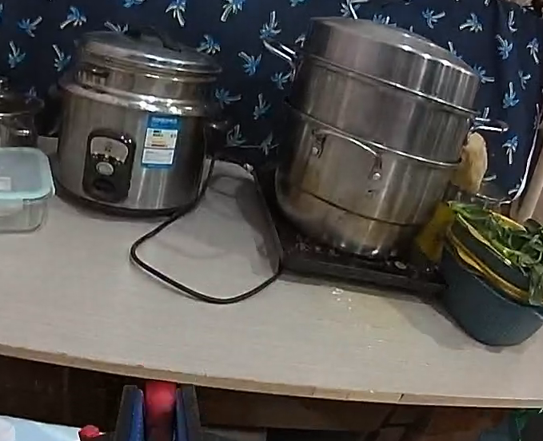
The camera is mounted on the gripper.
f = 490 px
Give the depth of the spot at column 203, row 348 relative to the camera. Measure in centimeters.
roughly 51.5 cm
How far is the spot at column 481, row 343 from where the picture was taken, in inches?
roughly 27.7 in
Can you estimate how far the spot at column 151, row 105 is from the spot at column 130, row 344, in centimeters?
roughly 34.2 cm
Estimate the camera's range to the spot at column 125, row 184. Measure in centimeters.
roughly 68.4 cm
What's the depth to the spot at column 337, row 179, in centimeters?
roughly 67.4 cm
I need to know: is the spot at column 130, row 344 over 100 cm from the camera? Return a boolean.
false
